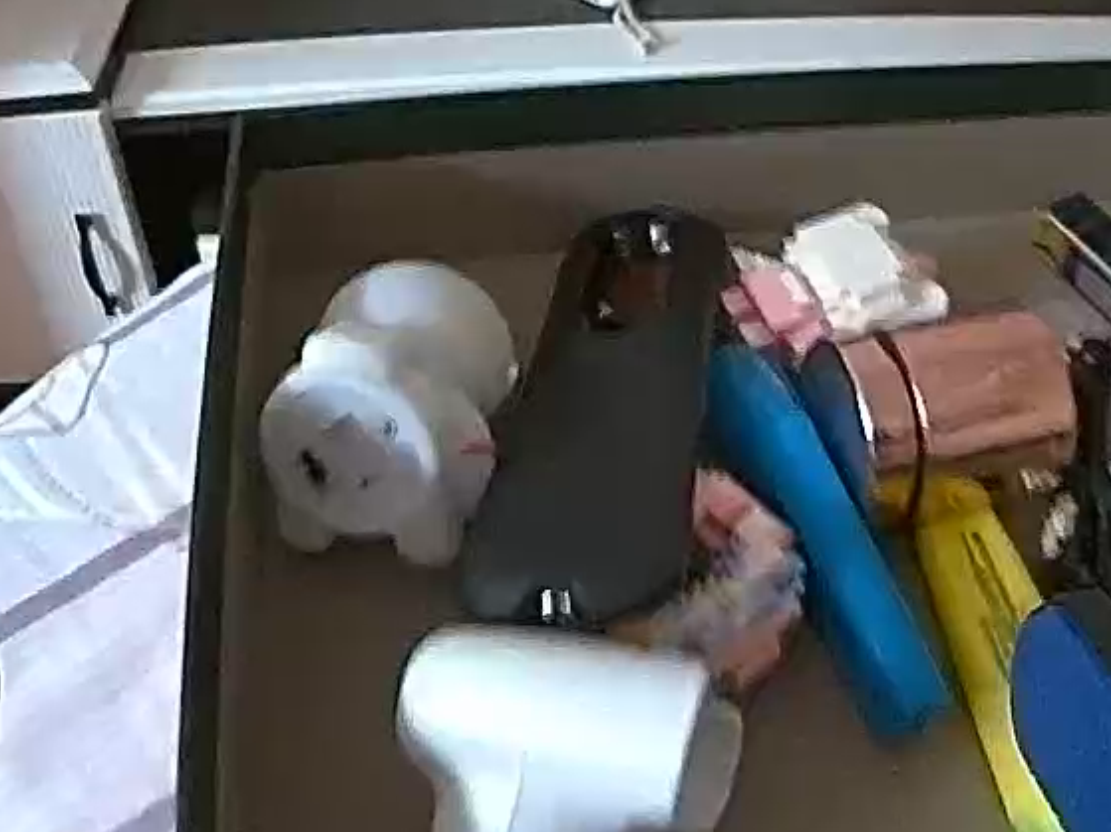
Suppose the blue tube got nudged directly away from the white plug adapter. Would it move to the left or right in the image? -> right
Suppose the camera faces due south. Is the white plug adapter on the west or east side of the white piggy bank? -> west
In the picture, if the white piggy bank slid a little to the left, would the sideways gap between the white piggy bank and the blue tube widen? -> yes
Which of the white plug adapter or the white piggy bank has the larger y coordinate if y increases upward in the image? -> the white piggy bank
